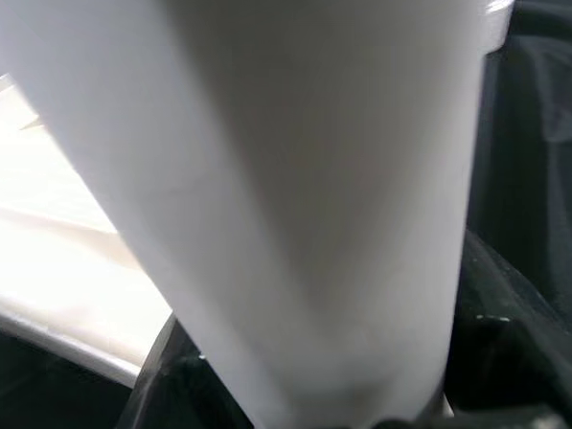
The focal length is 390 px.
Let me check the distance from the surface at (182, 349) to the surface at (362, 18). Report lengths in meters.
Roughly 0.055 meters.
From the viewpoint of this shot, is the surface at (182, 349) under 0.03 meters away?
No.
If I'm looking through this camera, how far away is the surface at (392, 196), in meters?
Roughly 0.059 meters.
